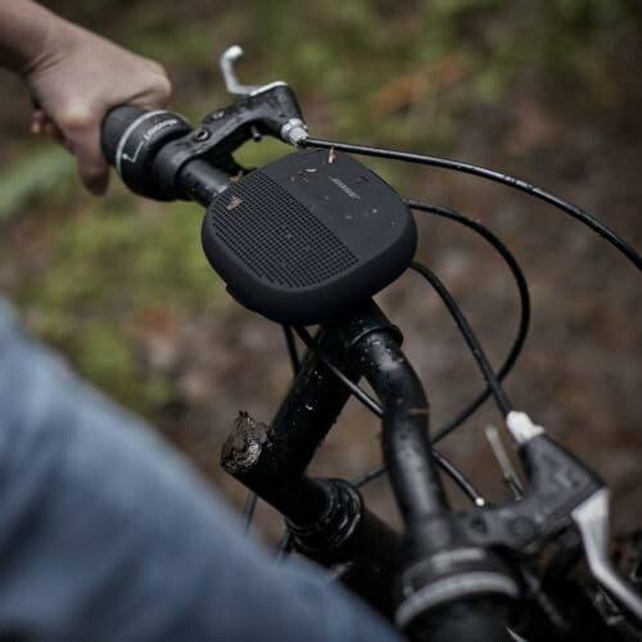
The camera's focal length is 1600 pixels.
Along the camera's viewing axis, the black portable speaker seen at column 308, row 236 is 74 centimetres out.
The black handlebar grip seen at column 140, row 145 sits 86 centimetres from the camera.
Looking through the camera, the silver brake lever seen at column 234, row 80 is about 89 centimetres away.
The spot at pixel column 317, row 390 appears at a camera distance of 76 centimetres.
